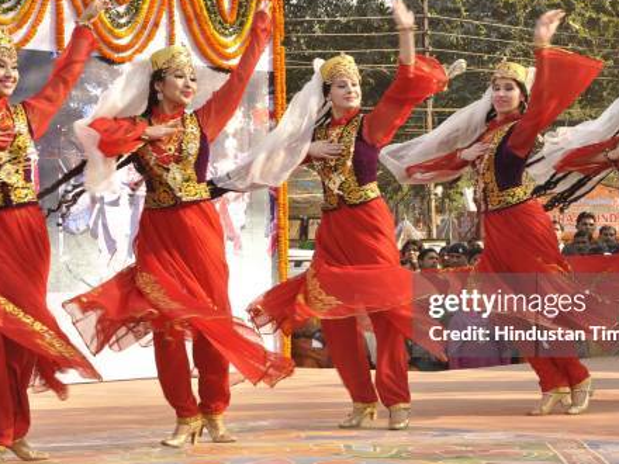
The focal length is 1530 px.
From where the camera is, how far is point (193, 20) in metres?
10.7

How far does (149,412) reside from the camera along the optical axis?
8.24 m

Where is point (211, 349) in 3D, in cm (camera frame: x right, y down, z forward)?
(-42, 51, 662)

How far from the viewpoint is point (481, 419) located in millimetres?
7460

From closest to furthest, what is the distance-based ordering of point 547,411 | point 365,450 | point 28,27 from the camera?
1. point 365,450
2. point 547,411
3. point 28,27

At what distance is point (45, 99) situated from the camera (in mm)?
6527

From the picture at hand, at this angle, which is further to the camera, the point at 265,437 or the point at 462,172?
the point at 462,172

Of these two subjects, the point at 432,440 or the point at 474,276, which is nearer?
the point at 432,440

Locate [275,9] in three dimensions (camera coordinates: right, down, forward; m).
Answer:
(-0.25, -1.63, 11.20)

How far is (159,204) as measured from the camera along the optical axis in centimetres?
668

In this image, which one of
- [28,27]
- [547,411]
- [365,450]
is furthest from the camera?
[28,27]

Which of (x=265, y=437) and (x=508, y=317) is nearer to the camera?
(x=265, y=437)

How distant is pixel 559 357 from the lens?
779 centimetres

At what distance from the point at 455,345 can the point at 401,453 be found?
425cm

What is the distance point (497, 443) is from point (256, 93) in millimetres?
5289

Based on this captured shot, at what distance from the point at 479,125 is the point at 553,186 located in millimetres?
974

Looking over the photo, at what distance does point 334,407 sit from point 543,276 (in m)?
1.40

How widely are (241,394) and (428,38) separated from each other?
1367 centimetres

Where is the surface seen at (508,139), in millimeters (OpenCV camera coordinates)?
(991, -459, 7594)

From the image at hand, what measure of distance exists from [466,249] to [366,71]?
41.5 feet

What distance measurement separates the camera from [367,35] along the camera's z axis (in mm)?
24260

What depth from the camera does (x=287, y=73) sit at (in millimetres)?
24302

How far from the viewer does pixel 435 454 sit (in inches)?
239
